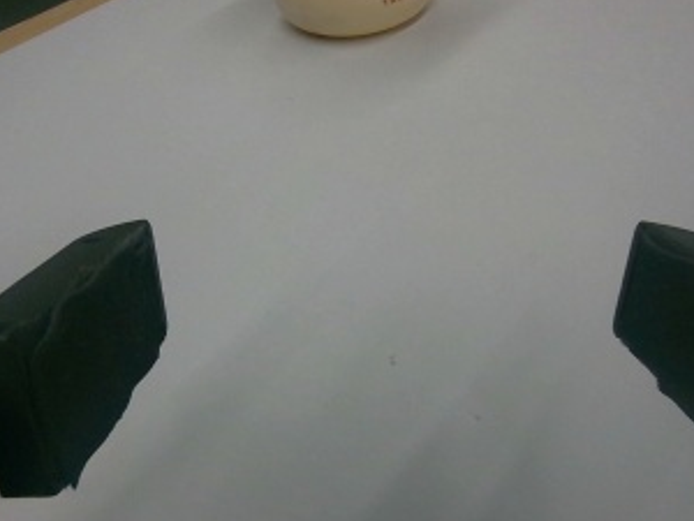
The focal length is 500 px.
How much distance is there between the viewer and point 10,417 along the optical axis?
2.41 inches

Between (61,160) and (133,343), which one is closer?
(133,343)

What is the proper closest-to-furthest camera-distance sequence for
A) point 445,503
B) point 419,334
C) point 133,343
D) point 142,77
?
point 133,343 < point 445,503 < point 419,334 < point 142,77

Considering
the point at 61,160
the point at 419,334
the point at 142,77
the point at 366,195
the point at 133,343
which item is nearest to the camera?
the point at 133,343

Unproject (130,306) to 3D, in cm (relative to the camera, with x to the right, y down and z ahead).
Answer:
(-3.5, 0.7, 8.1)

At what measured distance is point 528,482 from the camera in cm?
13.7

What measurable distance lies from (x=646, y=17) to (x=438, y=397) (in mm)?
264

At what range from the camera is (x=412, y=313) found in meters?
0.177

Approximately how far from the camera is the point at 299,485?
145 millimetres

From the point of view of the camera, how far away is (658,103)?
0.768 feet

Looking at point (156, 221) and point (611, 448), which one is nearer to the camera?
point (611, 448)

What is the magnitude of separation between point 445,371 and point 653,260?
0.091 metres

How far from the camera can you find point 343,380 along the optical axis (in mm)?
164

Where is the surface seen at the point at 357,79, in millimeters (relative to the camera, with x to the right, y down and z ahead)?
(6, -100, 278)

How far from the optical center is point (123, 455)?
0.157m

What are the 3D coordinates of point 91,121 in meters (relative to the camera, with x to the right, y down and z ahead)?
(-0.144, -0.078, 0.285)

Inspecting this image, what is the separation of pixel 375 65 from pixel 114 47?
187mm

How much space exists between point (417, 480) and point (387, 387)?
30 millimetres

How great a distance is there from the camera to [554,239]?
19.0 centimetres

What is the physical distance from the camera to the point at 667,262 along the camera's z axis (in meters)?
0.078

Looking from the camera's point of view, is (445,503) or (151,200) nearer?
(445,503)

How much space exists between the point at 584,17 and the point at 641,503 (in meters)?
0.270

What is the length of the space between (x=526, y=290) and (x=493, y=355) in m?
0.029
